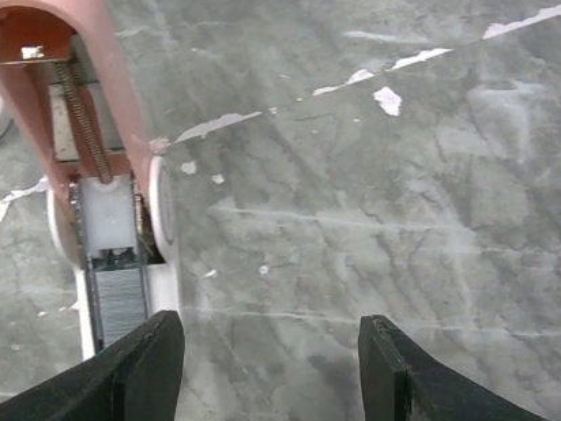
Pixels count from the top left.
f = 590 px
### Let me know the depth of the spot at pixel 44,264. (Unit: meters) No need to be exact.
0.17 meters.

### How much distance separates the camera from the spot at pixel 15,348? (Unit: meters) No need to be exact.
0.17 meters.

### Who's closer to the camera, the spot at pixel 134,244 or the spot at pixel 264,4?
The spot at pixel 134,244.

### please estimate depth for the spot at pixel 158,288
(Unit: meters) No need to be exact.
0.15 meters.

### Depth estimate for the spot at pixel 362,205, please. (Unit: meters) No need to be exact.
0.17 meters.

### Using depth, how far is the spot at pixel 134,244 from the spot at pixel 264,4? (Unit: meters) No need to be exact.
0.08 meters.

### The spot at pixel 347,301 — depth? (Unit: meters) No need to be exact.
0.17 meters.

